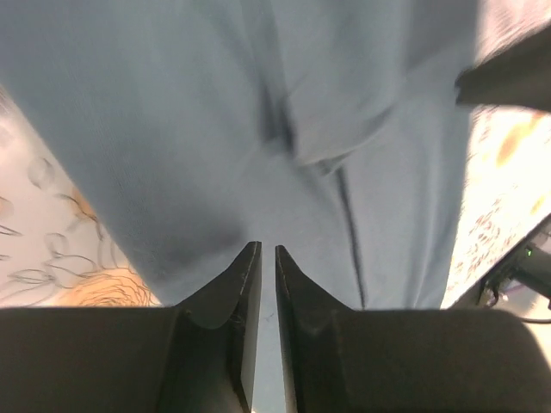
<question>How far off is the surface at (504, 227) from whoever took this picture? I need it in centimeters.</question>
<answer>around 43.5 centimeters</answer>
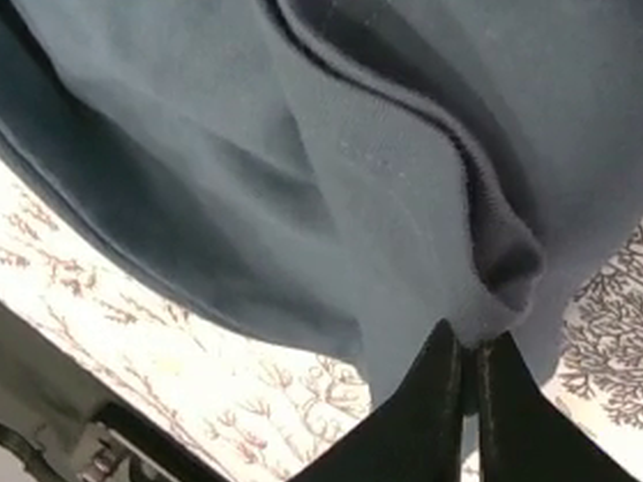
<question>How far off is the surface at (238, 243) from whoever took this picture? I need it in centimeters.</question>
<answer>around 21.2 centimeters</answer>
